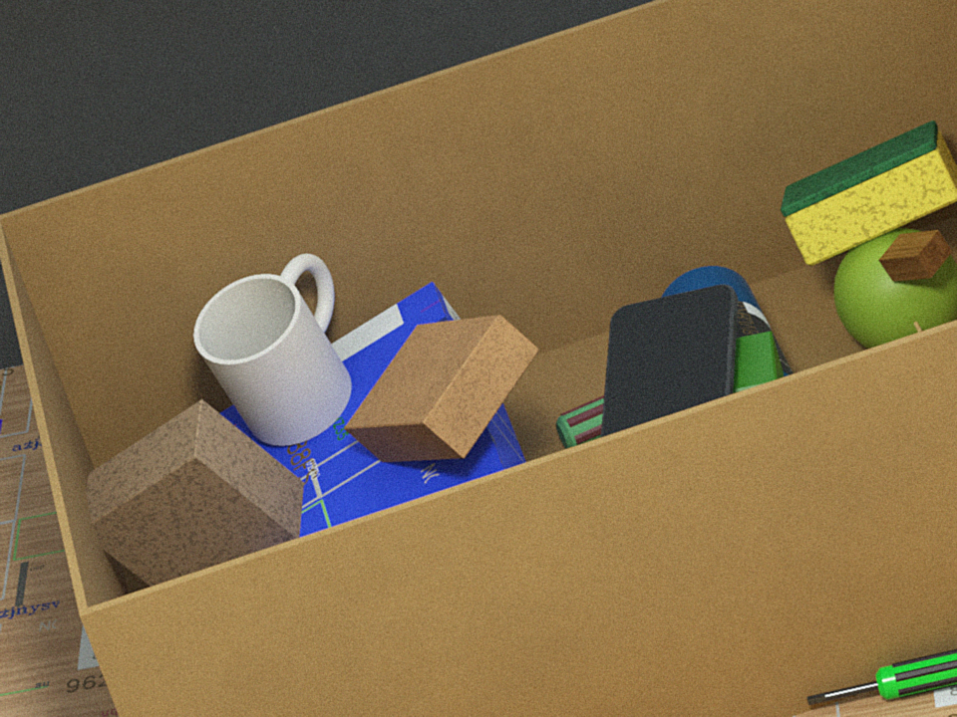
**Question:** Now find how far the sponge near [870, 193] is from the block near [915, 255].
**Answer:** 6 centimetres

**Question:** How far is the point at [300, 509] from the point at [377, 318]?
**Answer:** 15 centimetres

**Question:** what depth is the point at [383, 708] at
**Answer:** 224 centimetres

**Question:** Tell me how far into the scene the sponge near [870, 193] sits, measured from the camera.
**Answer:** 249 centimetres

